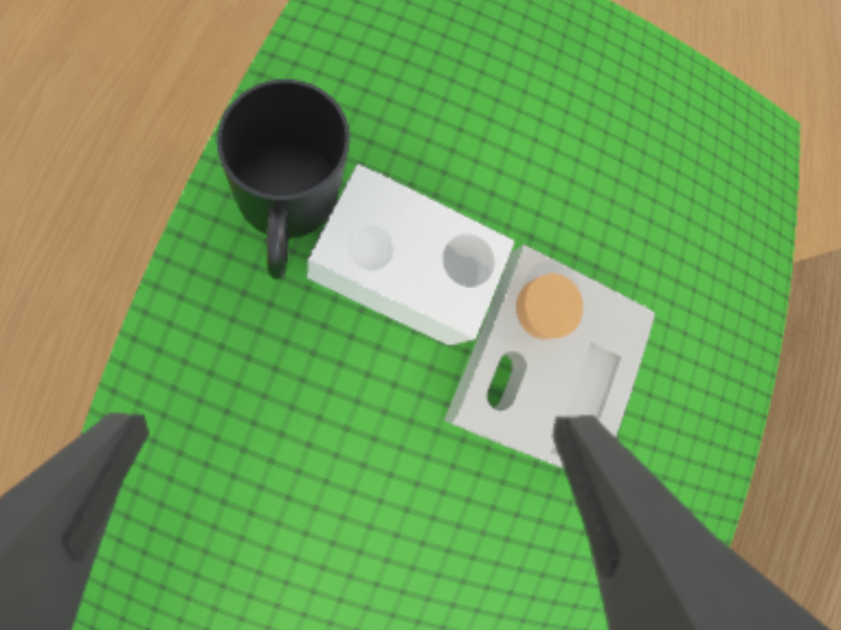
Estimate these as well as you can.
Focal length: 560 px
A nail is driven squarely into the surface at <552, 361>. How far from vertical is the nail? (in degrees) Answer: 0°
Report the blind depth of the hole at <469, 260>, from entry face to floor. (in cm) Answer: 3.4 centimetres
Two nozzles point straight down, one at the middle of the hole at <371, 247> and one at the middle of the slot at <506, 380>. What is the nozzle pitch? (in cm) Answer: 11.9 centimetres
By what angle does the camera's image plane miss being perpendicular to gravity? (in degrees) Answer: 14°
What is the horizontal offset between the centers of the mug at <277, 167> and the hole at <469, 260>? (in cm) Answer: 12.3 centimetres
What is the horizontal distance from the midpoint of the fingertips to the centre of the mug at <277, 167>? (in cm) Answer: 13.8 centimetres
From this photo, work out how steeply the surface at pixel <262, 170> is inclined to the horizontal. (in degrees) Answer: 0°
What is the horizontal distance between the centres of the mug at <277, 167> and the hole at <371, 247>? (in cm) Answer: 7.4 centimetres
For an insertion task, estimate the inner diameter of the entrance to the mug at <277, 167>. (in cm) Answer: 6.7 centimetres
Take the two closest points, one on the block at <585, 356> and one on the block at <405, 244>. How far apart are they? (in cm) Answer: 1.6 centimetres
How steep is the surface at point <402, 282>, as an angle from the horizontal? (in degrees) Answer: 0°
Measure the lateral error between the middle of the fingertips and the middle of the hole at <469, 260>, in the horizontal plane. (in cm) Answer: 11.6 centimetres
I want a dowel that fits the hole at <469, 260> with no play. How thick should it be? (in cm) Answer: 3.2 centimetres
